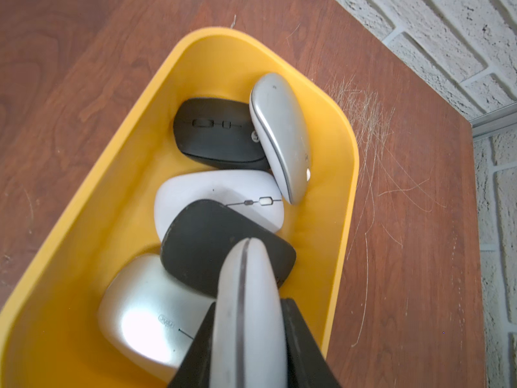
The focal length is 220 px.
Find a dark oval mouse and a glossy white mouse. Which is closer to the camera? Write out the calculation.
Dark oval mouse: at (217, 139), depth ~ 18.0 cm
Glossy white mouse: at (152, 311), depth ~ 13.8 cm
Compare the depths: 13.8 < 18.0
Closer to the camera: glossy white mouse
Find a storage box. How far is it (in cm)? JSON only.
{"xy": [49, 342], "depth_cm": 11.6}
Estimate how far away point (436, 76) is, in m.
0.423
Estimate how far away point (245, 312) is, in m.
0.057
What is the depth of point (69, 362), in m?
0.125
